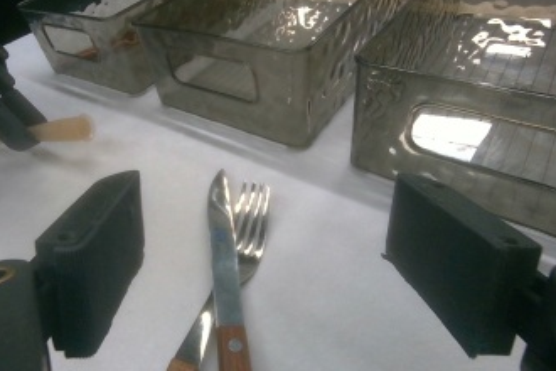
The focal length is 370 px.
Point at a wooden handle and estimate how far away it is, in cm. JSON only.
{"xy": [233, 353], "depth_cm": 15.9}
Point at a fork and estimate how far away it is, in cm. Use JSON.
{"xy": [253, 201], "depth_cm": 23.0}
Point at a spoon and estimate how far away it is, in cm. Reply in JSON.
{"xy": [68, 130], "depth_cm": 27.9}
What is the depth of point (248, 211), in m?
0.225
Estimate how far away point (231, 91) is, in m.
0.323
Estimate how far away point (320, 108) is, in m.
0.257
